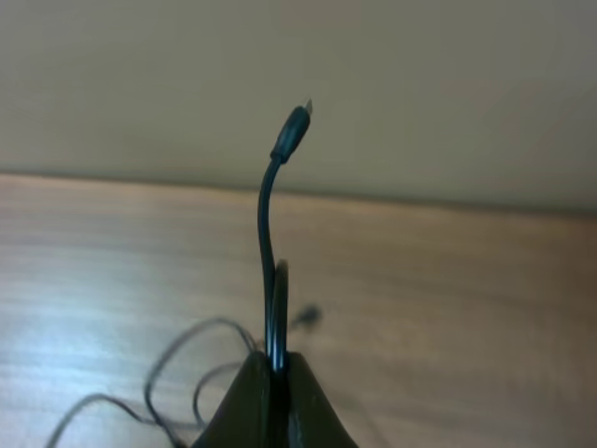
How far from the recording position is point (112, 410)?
387 mm

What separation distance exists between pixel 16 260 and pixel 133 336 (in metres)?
0.19

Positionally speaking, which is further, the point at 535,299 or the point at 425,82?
the point at 535,299

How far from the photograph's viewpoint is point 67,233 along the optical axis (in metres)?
0.48

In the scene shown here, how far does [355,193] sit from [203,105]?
0.686ft

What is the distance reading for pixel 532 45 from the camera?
0.30 meters

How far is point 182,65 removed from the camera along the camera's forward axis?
1.156 feet

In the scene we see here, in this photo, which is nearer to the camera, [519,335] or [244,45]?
[244,45]

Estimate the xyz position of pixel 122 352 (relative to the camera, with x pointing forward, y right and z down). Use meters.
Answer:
(0.413, -0.185, 0.135)

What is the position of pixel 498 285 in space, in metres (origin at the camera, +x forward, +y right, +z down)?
(0.435, 0.210, 0.065)

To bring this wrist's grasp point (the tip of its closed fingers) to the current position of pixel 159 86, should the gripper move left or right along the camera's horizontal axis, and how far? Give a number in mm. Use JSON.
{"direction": "left", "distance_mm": 127}

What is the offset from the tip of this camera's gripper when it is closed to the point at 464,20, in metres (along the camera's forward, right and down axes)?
(0.197, 0.123, -0.180)

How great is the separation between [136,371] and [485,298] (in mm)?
369

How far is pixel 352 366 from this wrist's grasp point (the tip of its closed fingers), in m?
0.33

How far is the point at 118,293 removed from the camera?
44.6 centimetres

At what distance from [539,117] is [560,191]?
0.13 metres

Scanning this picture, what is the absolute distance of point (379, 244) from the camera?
0.46 m

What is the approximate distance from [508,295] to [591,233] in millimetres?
128

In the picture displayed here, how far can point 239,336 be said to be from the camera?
1.372 ft

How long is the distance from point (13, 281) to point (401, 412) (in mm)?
452

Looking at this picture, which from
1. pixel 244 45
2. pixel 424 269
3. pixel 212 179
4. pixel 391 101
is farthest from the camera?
pixel 212 179

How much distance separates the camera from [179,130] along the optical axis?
43.0 centimetres

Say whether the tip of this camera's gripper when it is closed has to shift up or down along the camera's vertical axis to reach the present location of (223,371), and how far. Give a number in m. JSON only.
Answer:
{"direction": "down", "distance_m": 0.114}

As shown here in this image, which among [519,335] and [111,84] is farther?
[519,335]

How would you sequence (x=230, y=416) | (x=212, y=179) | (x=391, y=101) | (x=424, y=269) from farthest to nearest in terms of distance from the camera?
(x=212, y=179) > (x=424, y=269) > (x=391, y=101) > (x=230, y=416)

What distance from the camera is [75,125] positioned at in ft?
1.44

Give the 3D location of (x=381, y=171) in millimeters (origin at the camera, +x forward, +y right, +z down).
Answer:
(454, 91, -59)
